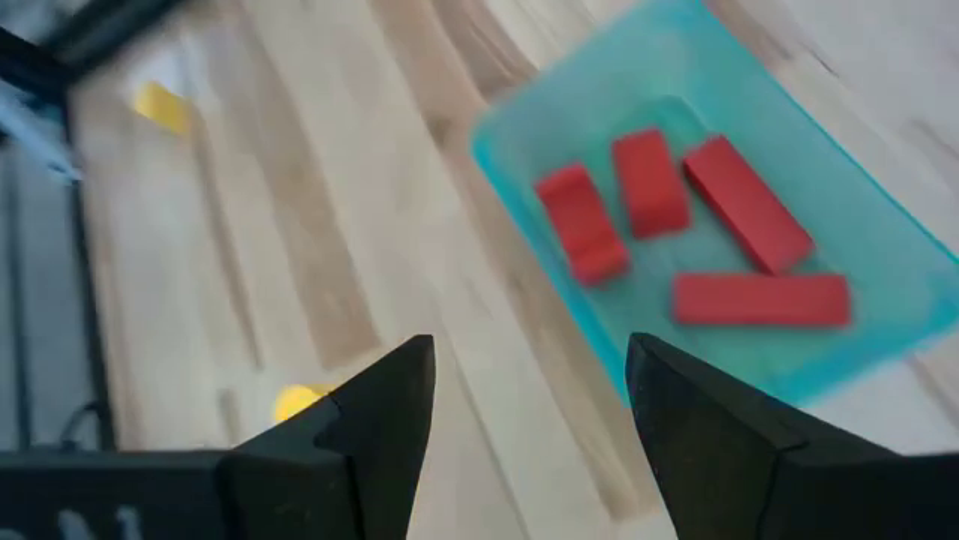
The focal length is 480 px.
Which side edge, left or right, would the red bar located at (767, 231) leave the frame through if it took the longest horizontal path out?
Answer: Left.
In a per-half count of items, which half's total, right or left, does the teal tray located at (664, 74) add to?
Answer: Right.
